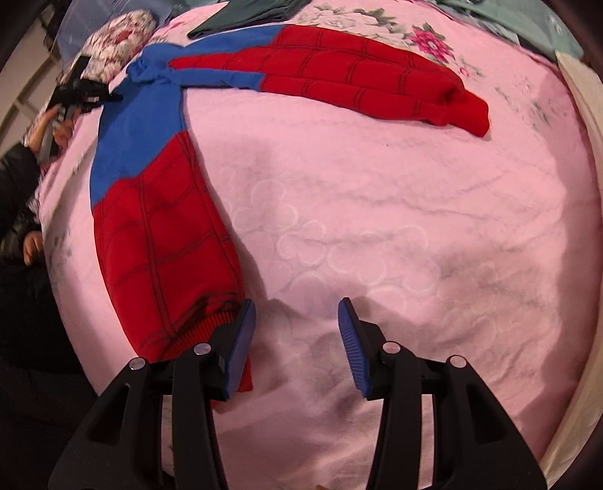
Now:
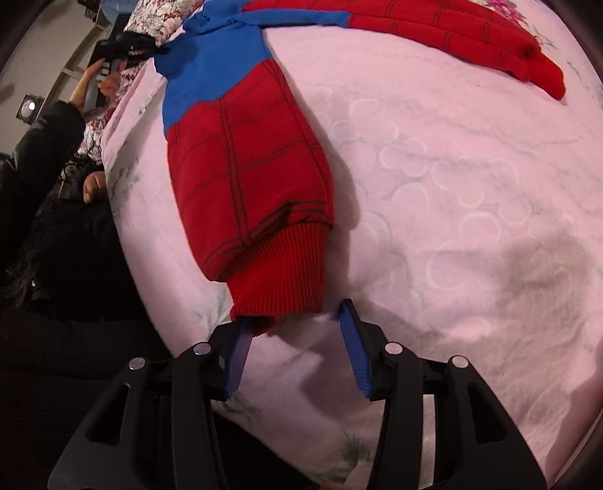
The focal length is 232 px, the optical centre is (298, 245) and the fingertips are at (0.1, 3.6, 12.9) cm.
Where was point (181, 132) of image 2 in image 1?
[105, 212]
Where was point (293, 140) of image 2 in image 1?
[204, 233]
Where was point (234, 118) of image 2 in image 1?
[151, 203]
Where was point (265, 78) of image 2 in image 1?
[179, 157]
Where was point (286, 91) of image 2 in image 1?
[196, 174]
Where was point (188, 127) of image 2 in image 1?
[111, 207]
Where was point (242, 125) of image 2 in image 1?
[159, 212]
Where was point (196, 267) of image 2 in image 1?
[133, 352]
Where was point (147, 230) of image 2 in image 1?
[83, 312]
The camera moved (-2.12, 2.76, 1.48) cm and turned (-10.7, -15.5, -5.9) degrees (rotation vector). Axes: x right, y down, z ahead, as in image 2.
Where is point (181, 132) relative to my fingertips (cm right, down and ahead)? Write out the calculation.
In image 1: (105, 212)
Lens distortion: too large to triangulate
Depth: about 17.8 cm
Right of the camera: about -10.9 cm
Down from the camera: about -10.6 cm
From the fingertips = (right, down, depth) - fingertips = (-10.9, -10.6, 17.8) - (0.1, 3.6, 12.9) = (-11.0, -14.2, 4.9) cm
If I closed now, would that point be between the fingertips? no
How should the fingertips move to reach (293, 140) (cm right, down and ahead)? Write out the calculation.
In image 1: (204, 233)
Lens distortion: too large to triangulate
Depth: about 13.7 cm
Right of the camera: about -0.4 cm
Down from the camera: about -6.7 cm
From the fingertips = (right, down, depth) - fingertips = (-0.4, -6.7, 13.7) - (0.1, 3.6, 12.9) = (-0.5, -10.3, 0.8) cm
If I closed now, would that point be between the fingertips? no
